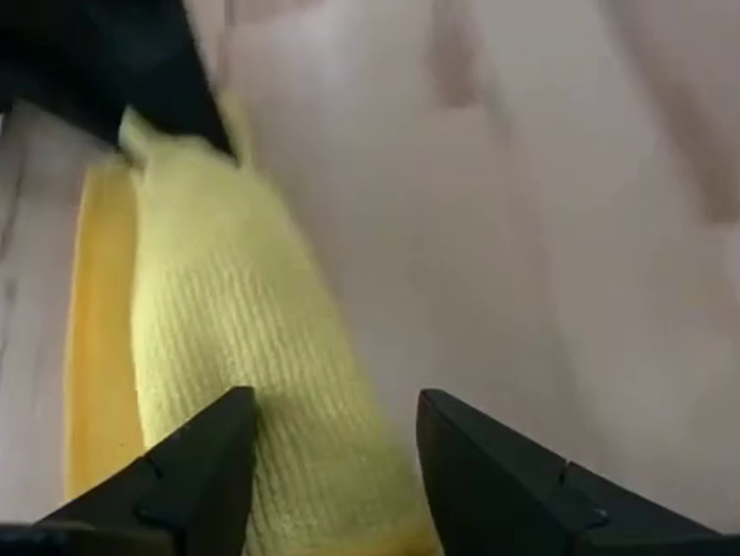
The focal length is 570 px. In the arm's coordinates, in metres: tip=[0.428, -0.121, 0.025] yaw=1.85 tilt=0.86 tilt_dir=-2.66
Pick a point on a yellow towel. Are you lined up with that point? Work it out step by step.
Yellow towel: pixel (204, 312)
Going straight down, the gripper lands at: (351, 425)
Gap right in the image ≈ -0.032 m
Gap up in the image ≈ 0.027 m
Image right, in the arm's axes = (cos(yaw), sin(yaw)) = (cos(1.85), sin(1.85)) = (-0.276, 0.961)
Image up, in the arm's axes = (-sin(yaw), cos(yaw)) = (-0.961, -0.276)
Move = gap right * image right + gap up * image up = -0.032 * (-0.276, 0.961) + 0.027 * (-0.961, -0.276) = (-0.017, -0.038) m
Target = tip + move = (0.428, -0.121) + (-0.017, -0.038) = (0.411, -0.159) m
Distance to move = sqrt((-0.017)^2 + (-0.038)^2) = 0.042 m
Lined up (within 0.02 m)? 0.042 >= 0.02, so no
